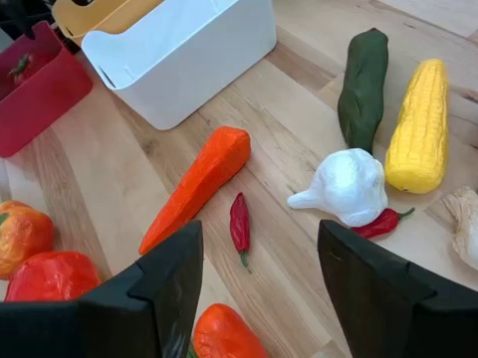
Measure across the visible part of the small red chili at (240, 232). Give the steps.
Actual size ≈ 5.6 cm
Edge pixels: (240, 193), (240, 258)
Size in the image = 258 − 193 = 65 px
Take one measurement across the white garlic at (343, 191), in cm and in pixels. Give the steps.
Actual size ≈ 5.1 cm
Edge pixels: (318, 168), (374, 219)
Size in the image = √((374 − 318)² + (219 − 168)²) = 76 px
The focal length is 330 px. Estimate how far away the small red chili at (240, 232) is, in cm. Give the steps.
Depth = focal length × actual size / size in the image = 330 × 5.6 / 65 = 28.4 cm
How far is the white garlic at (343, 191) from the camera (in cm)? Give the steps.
Depth = focal length × actual size / size in the image = 330 × 5.1 / 76 = 22.1 cm
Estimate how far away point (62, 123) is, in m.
0.457
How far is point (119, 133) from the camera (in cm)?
40.1
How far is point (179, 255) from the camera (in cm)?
7.8
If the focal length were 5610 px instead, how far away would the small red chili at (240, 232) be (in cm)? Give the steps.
Depth = focal length × actual size / size in the image = 5610 × 5.6 / 65 = 483.3 cm
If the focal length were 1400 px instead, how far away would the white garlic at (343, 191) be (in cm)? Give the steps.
Depth = focal length × actual size / size in the image = 1400 × 5.1 / 76 = 93.9 cm
